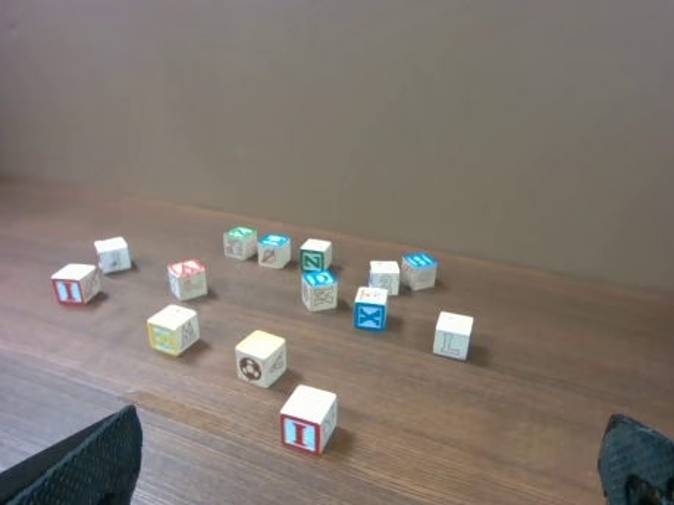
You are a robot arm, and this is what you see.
Input: Which way in the image would the red-numbered cube @ (77,285) need to slide to cover the green-faced cube @ (240,242), right or left?
Output: right
Input: If the arm picks up objects in order from the left of the image to the right, which does it grab first, the cream cube @ (260,350) or the red-numbered cube @ (77,285)?
Output: the red-numbered cube
